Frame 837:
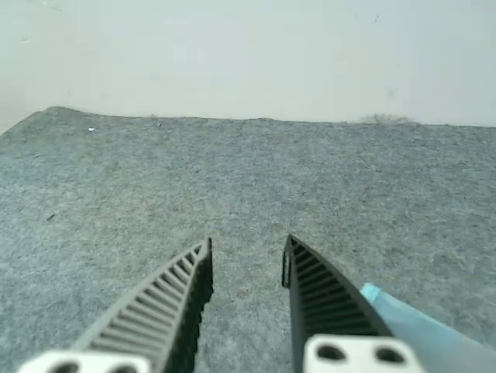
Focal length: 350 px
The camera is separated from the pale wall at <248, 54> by 443 mm.
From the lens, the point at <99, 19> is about 442 mm away.
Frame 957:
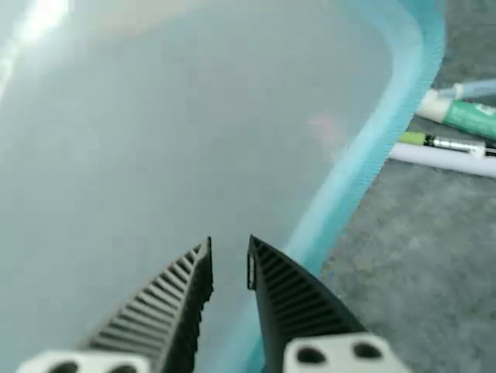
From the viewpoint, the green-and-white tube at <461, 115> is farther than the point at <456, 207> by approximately 35 mm.
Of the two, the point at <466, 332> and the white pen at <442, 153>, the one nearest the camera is the point at <466, 332>.
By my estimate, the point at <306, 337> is 62 mm from the camera.
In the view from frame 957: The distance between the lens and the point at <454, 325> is 166 mm.
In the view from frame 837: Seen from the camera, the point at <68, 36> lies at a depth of 461 mm.
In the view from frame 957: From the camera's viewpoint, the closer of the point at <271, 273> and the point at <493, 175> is the point at <271, 273>.
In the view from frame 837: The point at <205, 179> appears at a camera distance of 386 mm.
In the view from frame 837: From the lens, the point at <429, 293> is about 261 mm away.
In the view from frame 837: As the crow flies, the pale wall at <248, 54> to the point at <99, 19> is 192 mm.
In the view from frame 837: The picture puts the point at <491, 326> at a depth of 238 mm.
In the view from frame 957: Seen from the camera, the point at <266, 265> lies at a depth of 86 mm.
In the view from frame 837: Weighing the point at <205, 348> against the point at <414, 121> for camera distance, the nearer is the point at <205, 348>.
